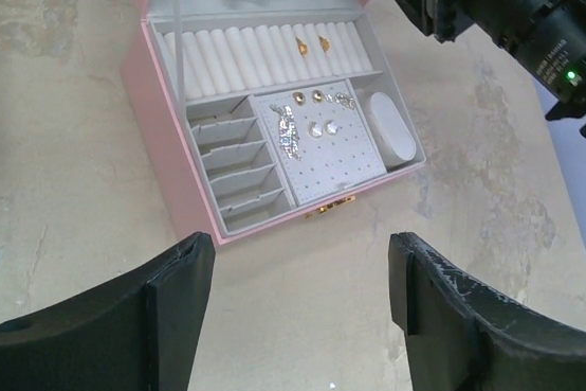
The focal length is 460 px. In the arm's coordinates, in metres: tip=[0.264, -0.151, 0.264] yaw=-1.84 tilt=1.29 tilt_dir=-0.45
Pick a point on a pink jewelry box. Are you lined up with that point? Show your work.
Pink jewelry box: at (235, 184)
Going straight down, the gripper lands at: (135, 308)
Error right in the image ≈ 0.041 m
Error up in the image ≈ 0.084 m
Image right, in the arm's axes = (cos(yaw), sin(yaw)) = (cos(-1.84), sin(-1.84)) = (-0.266, -0.964)
Image up, in the arm's axes = (-sin(yaw), cos(yaw)) = (0.964, -0.266)
Move = error right · image right + error up · image up = 0.041 · (-0.266, -0.964) + 0.084 · (0.964, -0.266) = (0.070, -0.062) m
New position = tip + move = (0.264, -0.151) + (0.070, -0.062) = (0.334, -0.213) m
Distance to move = √(0.070² + (-0.062)²) = 0.094 m
Lined up (within 0.02 m)? 0.094 ≥ 0.02, so no
